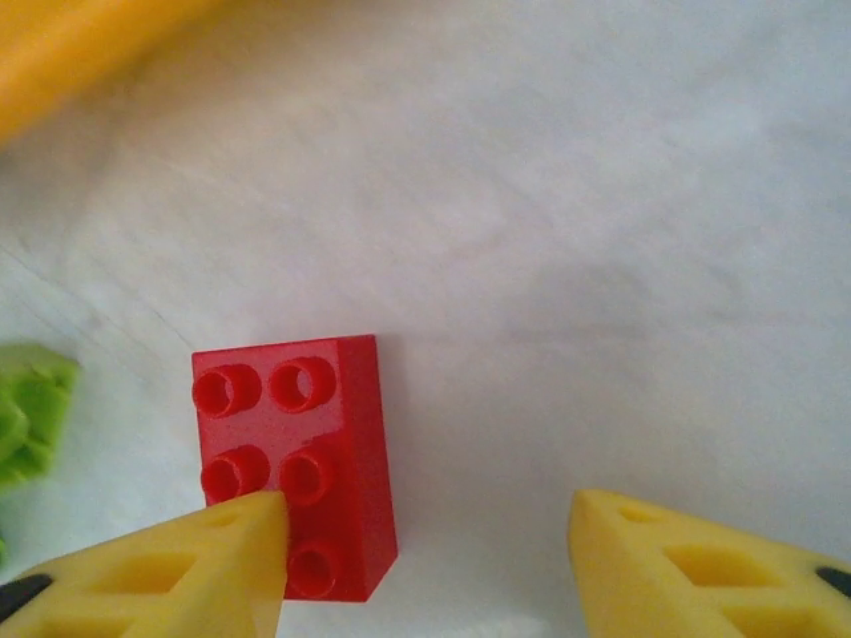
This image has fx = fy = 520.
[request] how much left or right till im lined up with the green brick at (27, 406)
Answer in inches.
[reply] 3.7 inches left
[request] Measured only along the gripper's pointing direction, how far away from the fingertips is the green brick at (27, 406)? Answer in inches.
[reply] 1.3 inches
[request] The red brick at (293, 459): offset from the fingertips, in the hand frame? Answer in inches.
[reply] 0.9 inches left, then 0.4 inches up, then 0.1 inches forward
